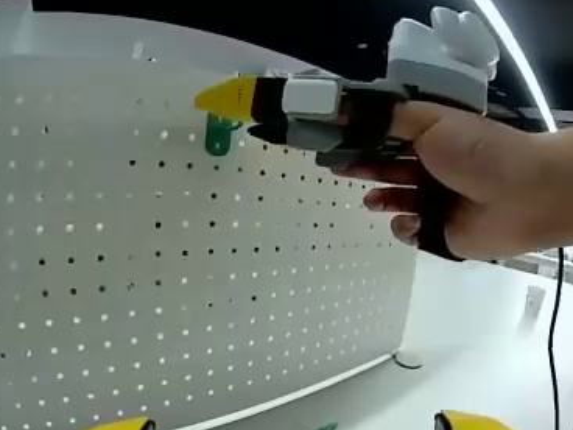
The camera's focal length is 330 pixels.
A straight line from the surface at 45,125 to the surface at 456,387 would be 61 cm long.
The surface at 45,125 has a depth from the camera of 20 cm.
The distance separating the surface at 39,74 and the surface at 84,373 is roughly 26 cm.
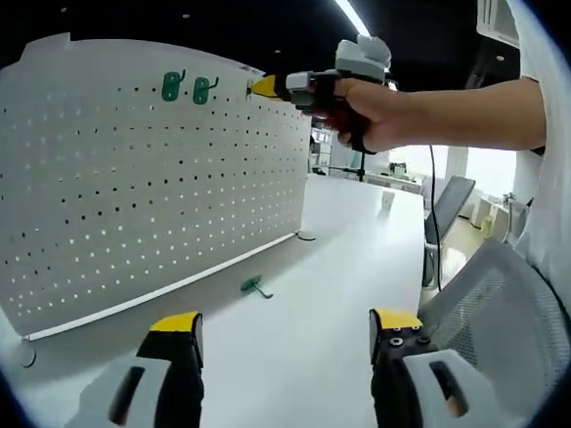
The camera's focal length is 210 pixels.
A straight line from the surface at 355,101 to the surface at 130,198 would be 30 cm long.
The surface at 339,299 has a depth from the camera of 32 cm.
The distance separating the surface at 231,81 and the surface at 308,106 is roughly 15 cm.
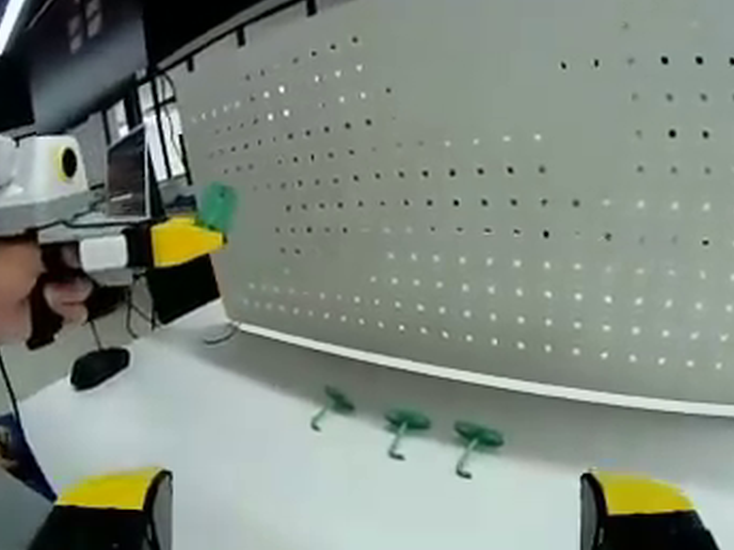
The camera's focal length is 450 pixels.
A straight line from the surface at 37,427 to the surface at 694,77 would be 75 cm long.
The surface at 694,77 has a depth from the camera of 23 cm.
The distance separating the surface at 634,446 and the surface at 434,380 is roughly 21 cm.
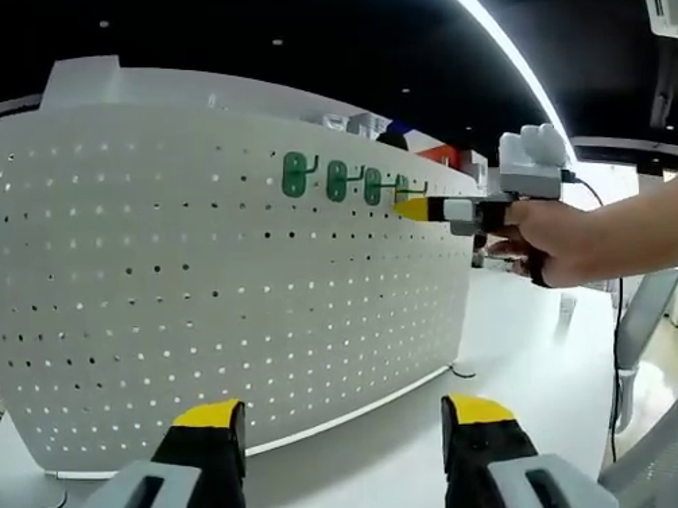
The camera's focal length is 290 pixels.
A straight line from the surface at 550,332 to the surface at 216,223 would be 91 cm long.
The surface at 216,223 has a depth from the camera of 23 cm.
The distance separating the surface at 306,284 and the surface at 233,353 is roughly 10 cm.
